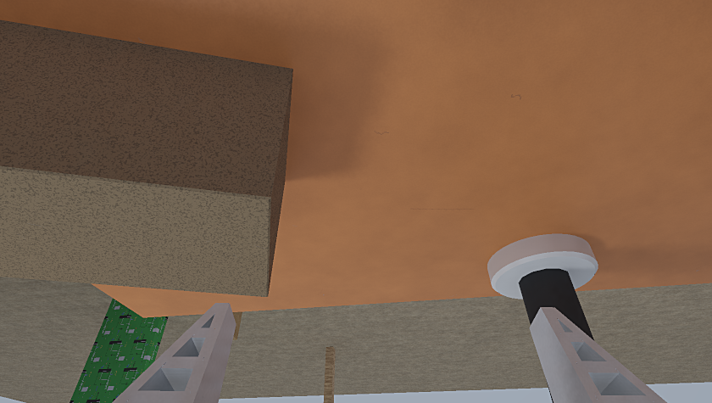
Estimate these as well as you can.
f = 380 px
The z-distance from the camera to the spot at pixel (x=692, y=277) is 38.5 centimeters.
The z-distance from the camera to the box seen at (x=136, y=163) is 14.2 centimeters.
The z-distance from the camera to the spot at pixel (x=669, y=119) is 22.5 centimeters.
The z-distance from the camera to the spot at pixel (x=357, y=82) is 20.5 centimeters.
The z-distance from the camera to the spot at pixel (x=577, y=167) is 25.7 centimeters.
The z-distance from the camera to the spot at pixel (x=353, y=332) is 268.8 centimeters.
